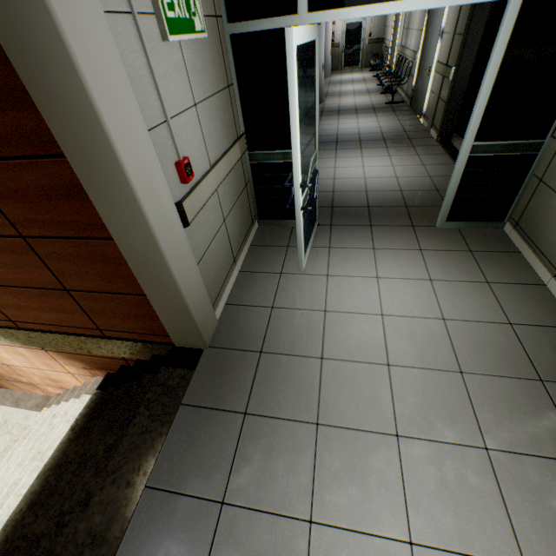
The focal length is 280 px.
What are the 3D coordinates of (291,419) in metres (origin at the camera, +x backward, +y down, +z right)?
(-1.89, 0.96, 0.09)

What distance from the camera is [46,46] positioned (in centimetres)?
107

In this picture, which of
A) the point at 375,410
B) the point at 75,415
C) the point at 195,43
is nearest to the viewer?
the point at 375,410

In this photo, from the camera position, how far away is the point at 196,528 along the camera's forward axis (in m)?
1.51

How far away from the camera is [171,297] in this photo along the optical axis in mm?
1982

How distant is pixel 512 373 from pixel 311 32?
2973 mm

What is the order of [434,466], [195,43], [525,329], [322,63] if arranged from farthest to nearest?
[322,63] → [525,329] → [195,43] → [434,466]

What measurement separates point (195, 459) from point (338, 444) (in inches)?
35.9

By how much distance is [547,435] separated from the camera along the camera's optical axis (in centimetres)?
168

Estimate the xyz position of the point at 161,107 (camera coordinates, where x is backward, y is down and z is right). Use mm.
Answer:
(-1669, -1025, -701)

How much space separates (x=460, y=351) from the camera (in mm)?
2145

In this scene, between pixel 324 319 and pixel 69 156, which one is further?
pixel 324 319

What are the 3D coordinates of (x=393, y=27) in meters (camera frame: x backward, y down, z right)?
(-11.20, -10.10, 4.64)

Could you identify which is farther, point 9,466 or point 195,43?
point 9,466

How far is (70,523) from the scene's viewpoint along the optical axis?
5.64ft

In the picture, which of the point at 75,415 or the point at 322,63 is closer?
the point at 75,415

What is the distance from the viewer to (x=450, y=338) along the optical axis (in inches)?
88.1

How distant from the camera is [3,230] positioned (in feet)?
6.11

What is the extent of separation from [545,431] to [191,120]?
309 centimetres

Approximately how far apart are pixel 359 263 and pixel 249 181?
1.65 meters

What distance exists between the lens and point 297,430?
72.2 inches

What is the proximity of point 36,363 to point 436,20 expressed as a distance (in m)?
9.46

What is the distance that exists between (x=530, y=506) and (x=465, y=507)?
1.07 ft
